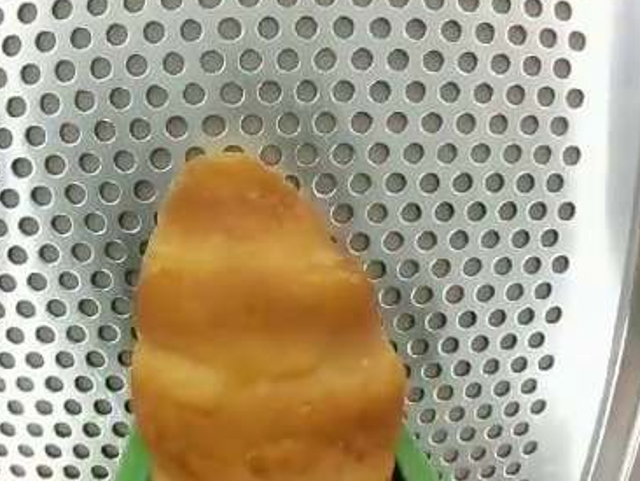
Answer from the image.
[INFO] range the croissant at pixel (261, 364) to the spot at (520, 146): 3 in.
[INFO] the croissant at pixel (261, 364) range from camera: 4 in.
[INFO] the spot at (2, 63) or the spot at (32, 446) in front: The spot at (2, 63).
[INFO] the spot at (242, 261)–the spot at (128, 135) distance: 2 in.
